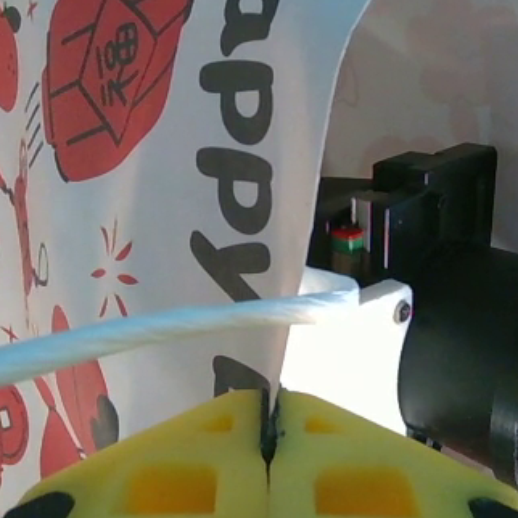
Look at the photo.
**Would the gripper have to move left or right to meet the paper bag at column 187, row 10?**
Left, that's it.

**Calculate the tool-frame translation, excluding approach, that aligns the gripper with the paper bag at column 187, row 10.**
The gripper should go 0.015 metres left and 0.051 metres up.

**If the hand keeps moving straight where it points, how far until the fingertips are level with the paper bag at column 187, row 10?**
0.049 metres forward.

